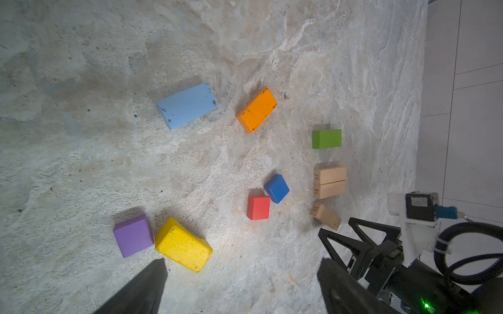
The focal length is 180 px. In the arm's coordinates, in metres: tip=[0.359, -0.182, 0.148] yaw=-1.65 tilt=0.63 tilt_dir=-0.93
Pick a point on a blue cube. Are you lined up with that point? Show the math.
Blue cube: at (276, 188)
Spot straight below the gripper: (185, 205)
Offset right in the image ≈ 0.130 m
Offset up in the image ≈ 0.010 m
Image right, in the arm's axes = (cos(yaw), sin(yaw)) = (cos(-1.65), sin(-1.65)) = (-0.079, -0.997)
Image up, in the arm's axes = (-sin(yaw), cos(yaw)) = (0.997, -0.079)
Move = offset right · image right + offset up · image up = 0.130 · (-0.079, -0.997) + 0.010 · (0.997, -0.079) = (0.000, -0.130) m
Target = tip + move = (0.359, -0.182) + (0.000, -0.130) = (0.359, -0.312) m
Length of the move = √(0.000² + (-0.130)²) = 0.130 m
Lined up (within 0.02 m)? 0.130 ≥ 0.02, so no
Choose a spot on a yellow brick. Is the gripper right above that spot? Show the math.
Yellow brick: at (189, 250)
Spot straight below the gripper: (185, 205)
Offset right in the image ≈ -0.002 m
Offset up in the image ≈ -0.041 m
Image right, in the arm's axes = (cos(yaw), sin(yaw)) = (cos(-1.65), sin(-1.65)) = (-0.079, -0.997)
Image up, in the arm's axes = (-sin(yaw), cos(yaw)) = (0.997, -0.079)
Move = offset right · image right + offset up · image up = -0.002 · (-0.079, -0.997) + (-0.041) · (0.997, -0.079) = (-0.041, 0.005) m
Target = tip + move = (0.359, -0.182) + (-0.041, 0.005) = (0.318, -0.177) m
Length of the move = √((-0.041)² + 0.005²) = 0.041 m
Lined up (within 0.02 m)? 0.041 ≥ 0.02, so no
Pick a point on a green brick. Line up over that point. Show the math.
Green brick: at (327, 139)
Spot straight below the gripper: (185, 205)
Offset right in the image ≈ 0.240 m
Offset up in the image ≈ 0.083 m
Image right, in the arm's axes = (cos(yaw), sin(yaw)) = (cos(-1.65), sin(-1.65)) = (-0.079, -0.997)
Image up, in the arm's axes = (-sin(yaw), cos(yaw)) = (0.997, -0.079)
Move = offset right · image right + offset up · image up = 0.240 · (-0.079, -0.997) + 0.083 · (0.997, -0.079) = (0.064, -0.246) m
Target = tip + move = (0.359, -0.182) + (0.064, -0.246) = (0.423, -0.428) m
Length of the move = √(0.064² + (-0.246)²) = 0.254 m
Already lined up (within 0.02 m)? 0.254 ≥ 0.02, so no
